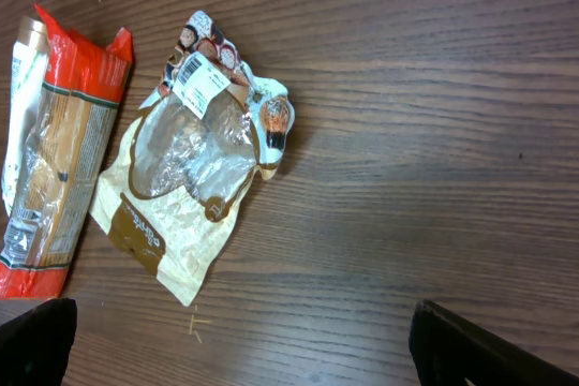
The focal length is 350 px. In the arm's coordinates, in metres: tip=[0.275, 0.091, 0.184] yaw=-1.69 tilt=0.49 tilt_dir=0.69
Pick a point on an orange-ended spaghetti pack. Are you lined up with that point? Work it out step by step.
Orange-ended spaghetti pack: at (83, 90)
Going straight down, the gripper lands at: (330, 214)
Offset right in the image ≈ -0.211 m
Offset up in the image ≈ 0.102 m
Image right, in the arm's axes = (cos(yaw), sin(yaw)) = (cos(-1.69), sin(-1.69)) = (-0.119, -0.993)
Image up, in the arm's axes = (-sin(yaw), cos(yaw)) = (0.993, -0.119)
Move = offset right · image right + offset up · image up = -0.211 · (-0.119, -0.993) + 0.102 · (0.993, -0.119) = (0.126, 0.197) m
Goal = tip + move = (0.275, 0.091) + (0.126, 0.197) = (0.401, 0.288) m
Length of the move = √(0.126² + 0.197²) = 0.234 m
Lined up (within 0.02 m)? 0.234 ≥ 0.02, so no
